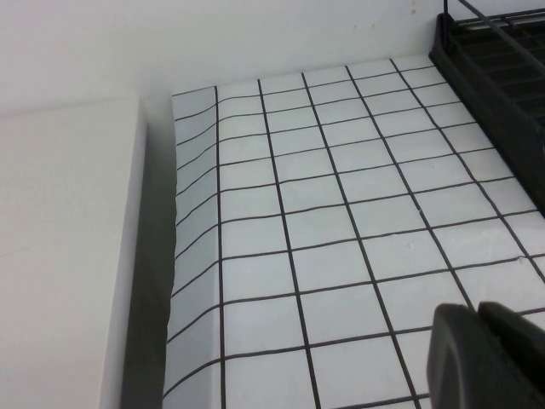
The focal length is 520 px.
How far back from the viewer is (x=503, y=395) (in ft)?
0.256

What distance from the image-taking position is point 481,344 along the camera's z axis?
93mm

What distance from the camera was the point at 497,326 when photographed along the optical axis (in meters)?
0.101

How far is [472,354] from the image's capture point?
9.0 centimetres

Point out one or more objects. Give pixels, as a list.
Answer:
- white block [60, 256]
